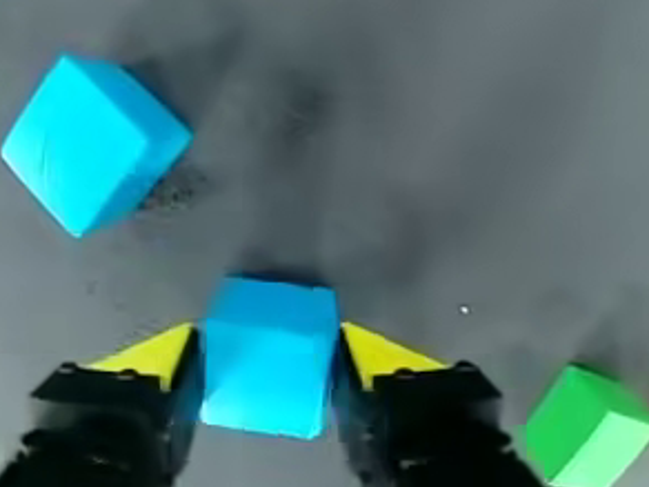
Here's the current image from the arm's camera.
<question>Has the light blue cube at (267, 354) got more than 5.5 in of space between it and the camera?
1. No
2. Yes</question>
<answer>1</answer>
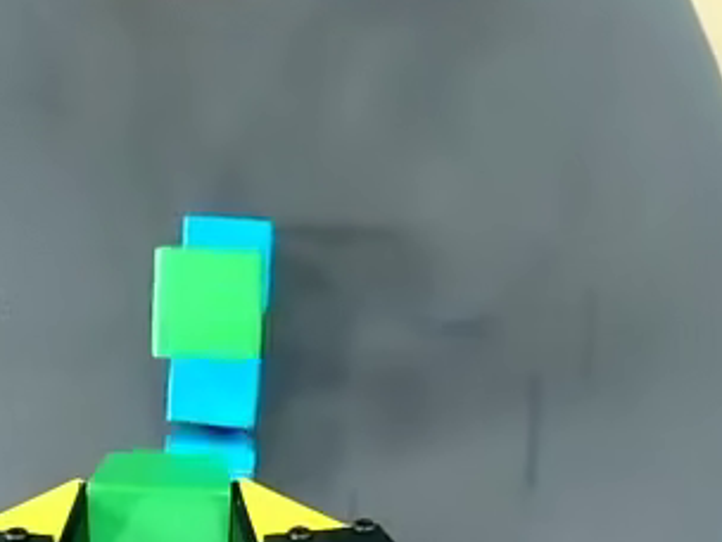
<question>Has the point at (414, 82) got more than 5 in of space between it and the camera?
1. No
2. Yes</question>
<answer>2</answer>
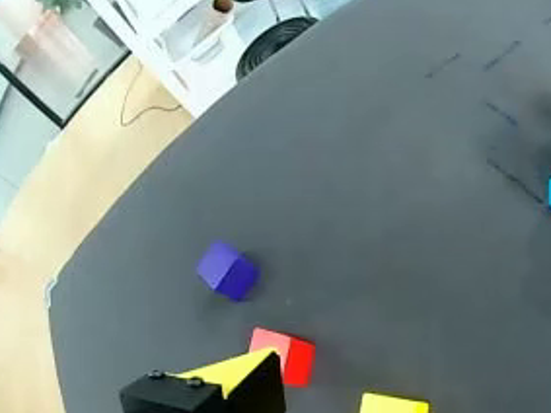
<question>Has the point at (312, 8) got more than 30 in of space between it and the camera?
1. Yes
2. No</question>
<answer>1</answer>
